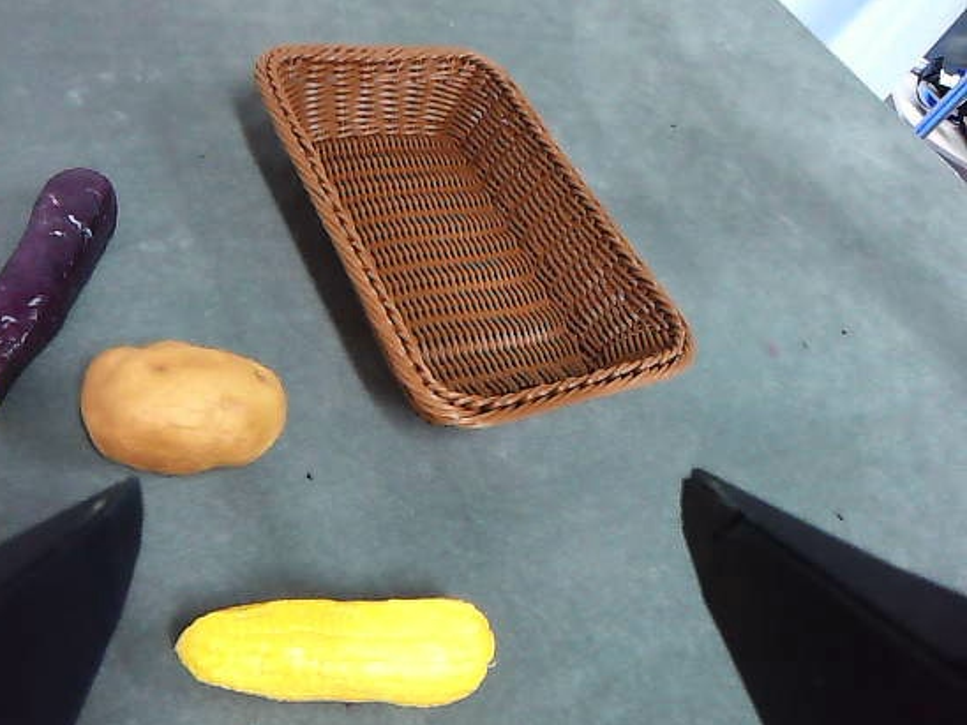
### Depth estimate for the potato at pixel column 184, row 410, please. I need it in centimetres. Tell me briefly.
Its depth is about 35 centimetres.

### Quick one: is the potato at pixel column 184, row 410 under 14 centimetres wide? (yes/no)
Yes

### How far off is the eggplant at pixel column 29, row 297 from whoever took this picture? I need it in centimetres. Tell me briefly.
It's 38 centimetres away.

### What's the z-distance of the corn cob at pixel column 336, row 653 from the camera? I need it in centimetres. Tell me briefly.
It's about 33 centimetres away.

